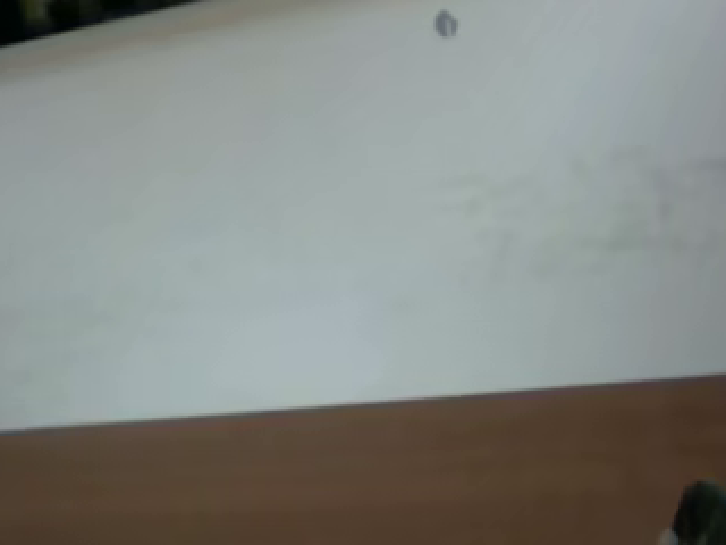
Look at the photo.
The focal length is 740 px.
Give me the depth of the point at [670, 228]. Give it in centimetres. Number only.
62.2
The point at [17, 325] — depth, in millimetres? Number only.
737
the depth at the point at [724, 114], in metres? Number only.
0.585
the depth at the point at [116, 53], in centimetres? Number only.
62.5
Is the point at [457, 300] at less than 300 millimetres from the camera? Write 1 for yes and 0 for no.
0
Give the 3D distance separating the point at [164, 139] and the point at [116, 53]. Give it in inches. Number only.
3.3
